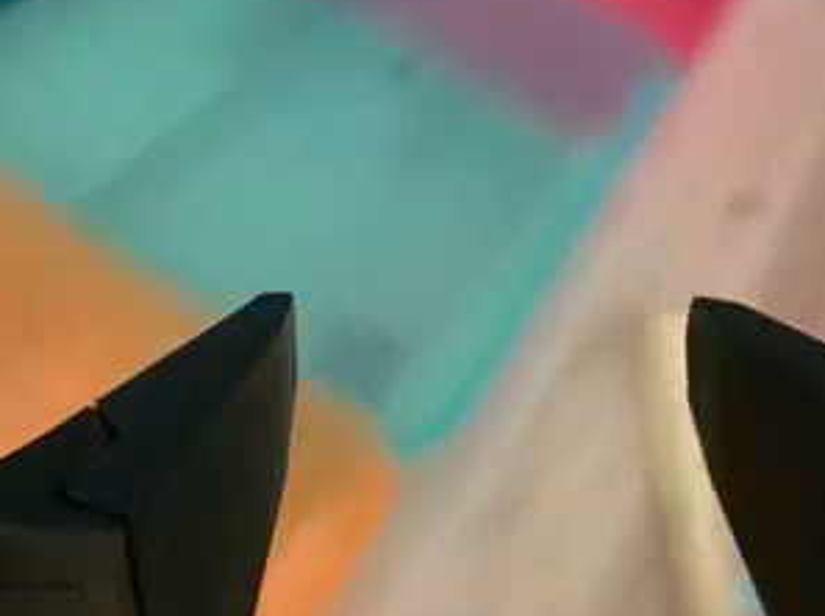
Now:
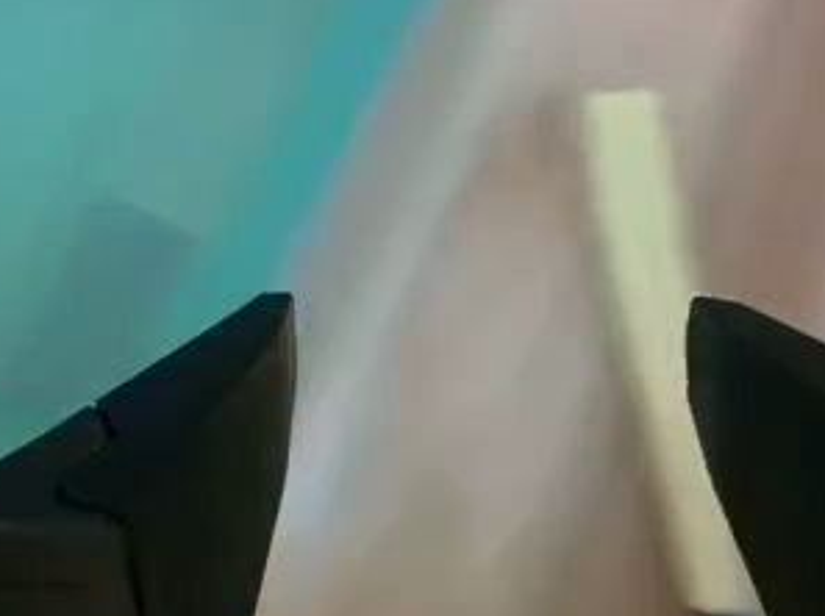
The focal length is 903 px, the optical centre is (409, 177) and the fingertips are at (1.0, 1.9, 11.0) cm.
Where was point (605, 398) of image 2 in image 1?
[646, 509]
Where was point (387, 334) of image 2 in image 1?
[521, 443]
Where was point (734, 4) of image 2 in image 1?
[743, 275]
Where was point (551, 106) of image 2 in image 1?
[631, 317]
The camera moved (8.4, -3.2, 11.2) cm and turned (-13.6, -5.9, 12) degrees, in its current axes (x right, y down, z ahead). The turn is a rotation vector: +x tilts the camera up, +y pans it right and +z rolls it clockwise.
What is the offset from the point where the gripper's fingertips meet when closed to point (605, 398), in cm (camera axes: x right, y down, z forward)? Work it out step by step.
Match in image 1: (646, 509)
Lens distortion: small
Without the rotation = (646, 509) rotated by (13.6, 5.9, -12) degrees = (775, 226)
Disparity in y = 226 − 398 = -172 px
Pixels from centre = 226 − 177 = 49 px
Depth = (focal length × move down − pixels from centre × move ahead) / disparity = (903 × (-3.2) − 49 × 11.2) / (-172) = (-2889.6 − 548.8) / (-172) = -3438.4 / (-172) = 20.0 cm
Right of the camera = (x − centre x) × depth / focal length = (605 − 409) × 20.0 / 903 = 4.3 cm
Down from the camera = (y − centre y) × depth / focal length = (398 − 177) × 20.0 / 903 = 4.9 cm
Offset = (right, down, depth) − fingertips = (4.3, 4.9, 20.0) − (1.0, 1.9, 11.0) = (3.3, 3.0, 9.0) cm
Is that point where the fingertips would close? no
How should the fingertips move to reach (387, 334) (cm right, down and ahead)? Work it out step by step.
Match in image 1: (521, 443)
Lens distortion: small
Without the rotation = (521, 443) rotated by (13.6, 5.9, -12) degrees = (641, 188)
Disparity in x = 641 − 387 = 254 px
Pixels from centre = 641 − 409 = 232 px
Depth = (focal length × move right − pixels from centre × move ahead) / disparity = (903 × 8.4 − 232 × 11.2) / 254 = (7585.2 − 2598.4) / 254 = 4986.8 / 254 = 19.6 cm
Right of the camera = (x − centre x) × depth / focal length = (387 − 409) × 19.6 / 903 = -0.5 cm
Down from the camera = (y − centre y) × depth / focal length = (334 − 177) × 19.6 / 903 = 3.4 cm
Offset = (right, down, depth) − fingertips = (-0.5, 3.4, 19.6) − (1.0, 1.9, 11.0) = (-1.5, 1.5, 8.6) cm
Is that point where the fingertips would close? no
